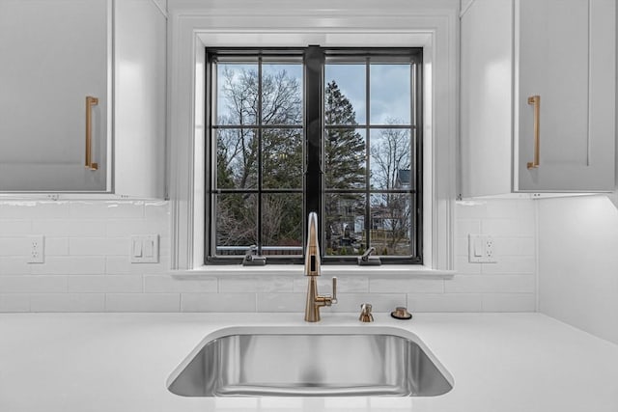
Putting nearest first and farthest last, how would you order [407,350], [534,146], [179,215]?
[534,146], [407,350], [179,215]

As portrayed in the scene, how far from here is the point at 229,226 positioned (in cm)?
184

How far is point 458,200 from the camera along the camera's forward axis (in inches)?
64.4

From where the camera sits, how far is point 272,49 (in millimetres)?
1825

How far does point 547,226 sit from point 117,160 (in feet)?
5.36

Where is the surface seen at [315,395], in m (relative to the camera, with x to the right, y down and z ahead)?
(0.02, 0.67, 1.36)

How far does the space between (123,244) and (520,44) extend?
1.65 metres

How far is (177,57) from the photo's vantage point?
5.37ft

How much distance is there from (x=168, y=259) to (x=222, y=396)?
0.60 metres

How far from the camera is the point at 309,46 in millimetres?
1806

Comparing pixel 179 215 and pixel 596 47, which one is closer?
pixel 596 47

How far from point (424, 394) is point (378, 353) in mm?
226

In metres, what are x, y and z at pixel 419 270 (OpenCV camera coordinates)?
(0.47, 0.28, 1.63)

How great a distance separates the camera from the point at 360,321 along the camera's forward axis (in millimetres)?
1478

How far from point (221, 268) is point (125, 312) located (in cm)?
44

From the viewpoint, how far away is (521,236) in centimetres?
164

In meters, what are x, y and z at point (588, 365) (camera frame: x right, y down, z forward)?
(0.79, 0.45, 1.09)

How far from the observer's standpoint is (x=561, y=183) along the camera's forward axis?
3.76 ft

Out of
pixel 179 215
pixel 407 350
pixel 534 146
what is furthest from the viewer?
pixel 179 215

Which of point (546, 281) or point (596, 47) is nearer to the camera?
point (596, 47)

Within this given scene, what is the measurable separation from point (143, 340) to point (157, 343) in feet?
0.24

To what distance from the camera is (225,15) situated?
5.38ft

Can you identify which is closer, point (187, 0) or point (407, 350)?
point (407, 350)
